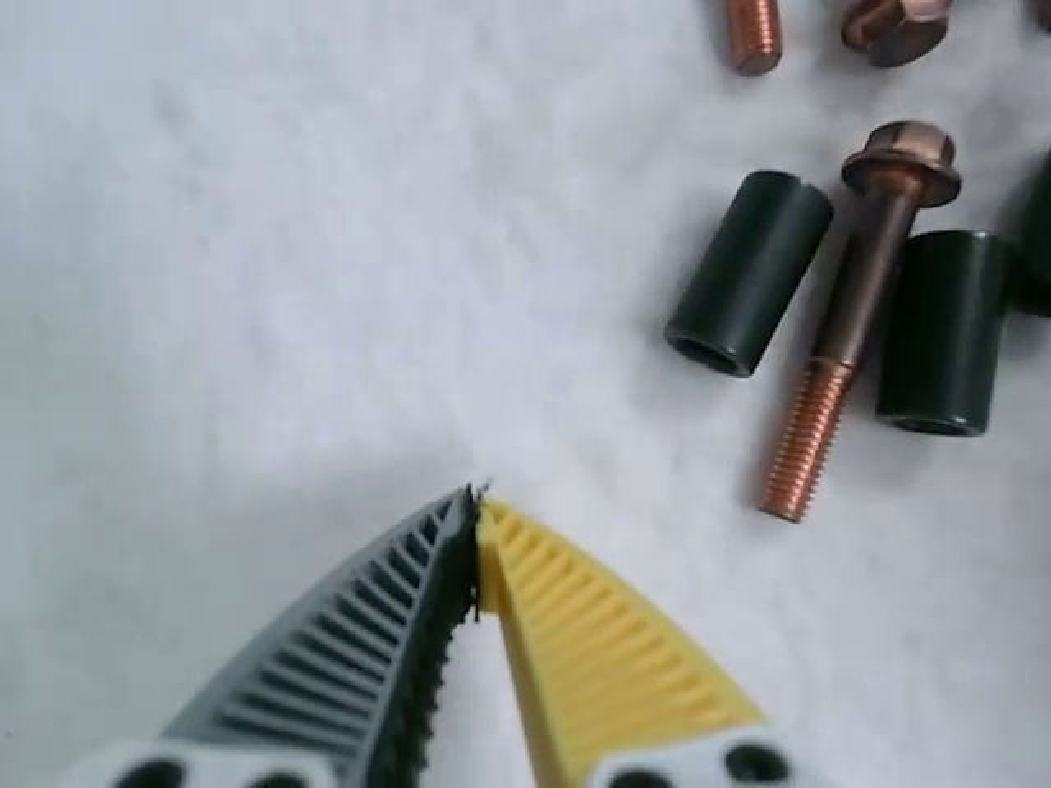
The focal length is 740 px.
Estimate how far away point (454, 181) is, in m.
0.153
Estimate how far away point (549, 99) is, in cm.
15.4
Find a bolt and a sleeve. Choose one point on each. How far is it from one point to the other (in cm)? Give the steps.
Bolt: at (854, 314), depth ≈ 13.5 cm
Sleeve: at (751, 270), depth ≈ 13.3 cm
Offset in the image plane ≈ 2.1 cm
Depth offset = 13.5 - 13.3 = 0.2 cm
Straight-line distance = √(offset in the image plane² + depth offset²) = √(2.1² + 0.2²) = 2.1 cm
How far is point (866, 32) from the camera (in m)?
0.142
